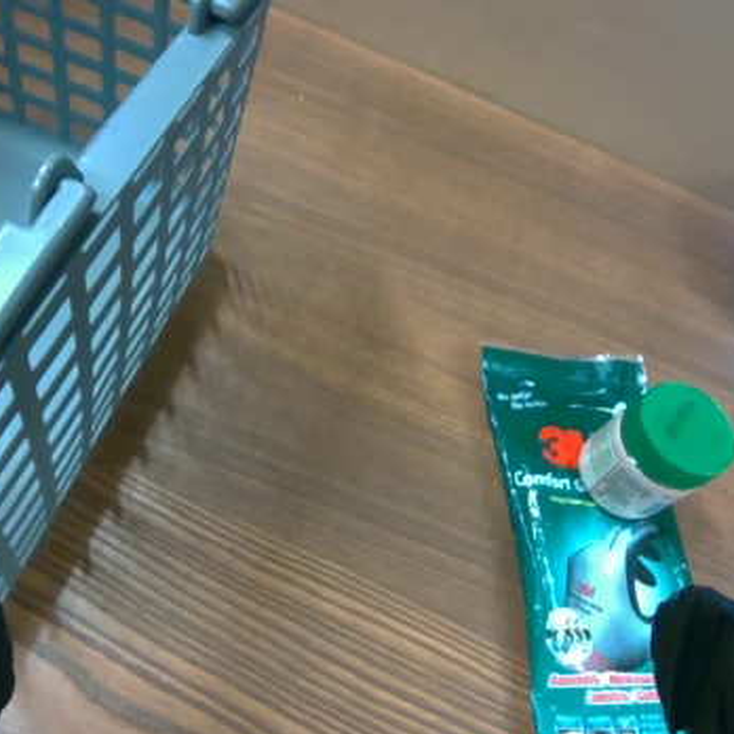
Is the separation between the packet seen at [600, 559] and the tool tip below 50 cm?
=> Yes
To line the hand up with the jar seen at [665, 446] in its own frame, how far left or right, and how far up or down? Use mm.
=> To line the gripper up with the jar seen at [665, 446] in its own frame, it should move 196 mm to the right and 146 mm down.
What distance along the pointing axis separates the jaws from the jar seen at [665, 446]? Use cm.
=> 28.5 cm from the fingertips.
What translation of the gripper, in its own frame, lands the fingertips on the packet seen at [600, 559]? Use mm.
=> The gripper should go 170 mm to the right, 233 mm down and 283 mm forward.
